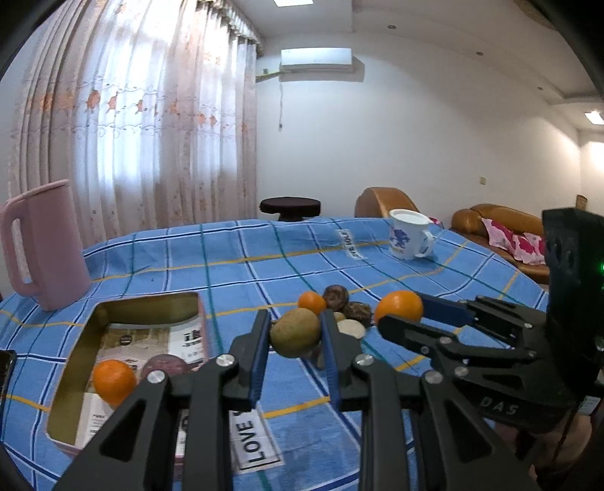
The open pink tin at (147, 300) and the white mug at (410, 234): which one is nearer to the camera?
The open pink tin.
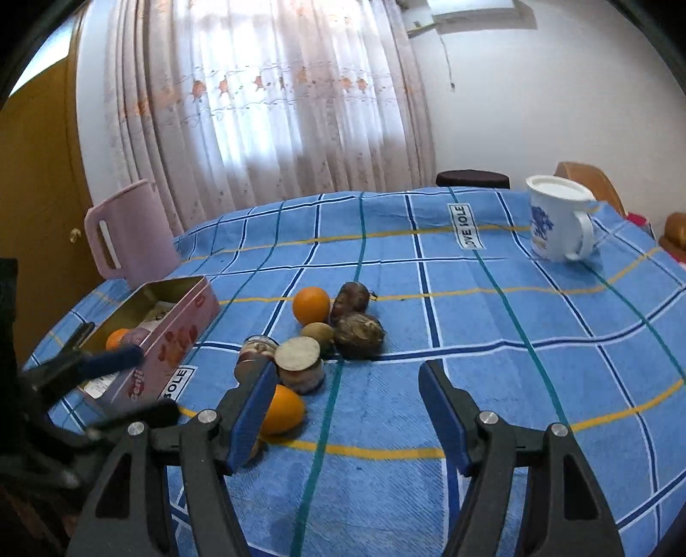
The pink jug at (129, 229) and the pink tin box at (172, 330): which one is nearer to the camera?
The pink tin box.
